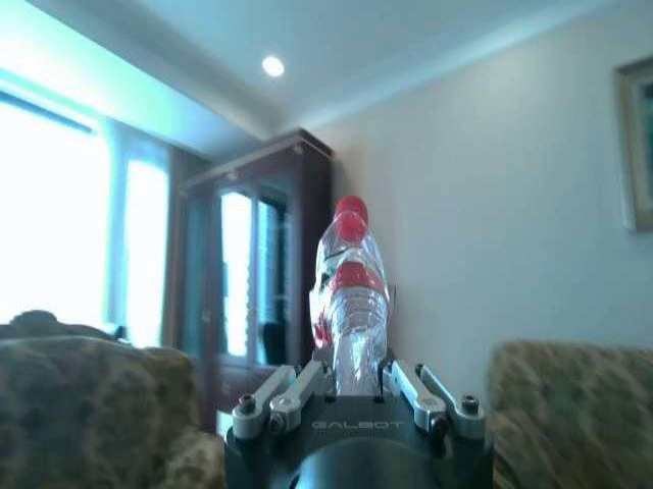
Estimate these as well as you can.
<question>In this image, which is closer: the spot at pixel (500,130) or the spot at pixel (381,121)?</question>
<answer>the spot at pixel (500,130)</answer>
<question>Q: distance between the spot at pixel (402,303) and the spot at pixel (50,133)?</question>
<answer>about 2.57 meters</answer>
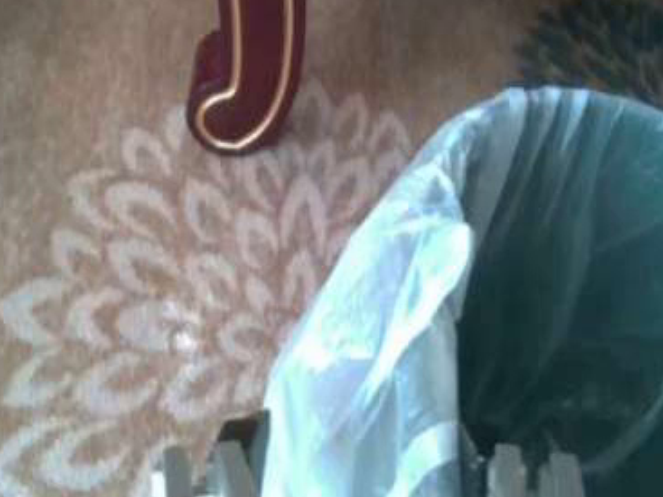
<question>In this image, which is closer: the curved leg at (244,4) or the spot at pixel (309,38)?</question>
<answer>the curved leg at (244,4)</answer>
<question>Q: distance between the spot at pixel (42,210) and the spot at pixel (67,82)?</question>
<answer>about 0.12 meters</answer>
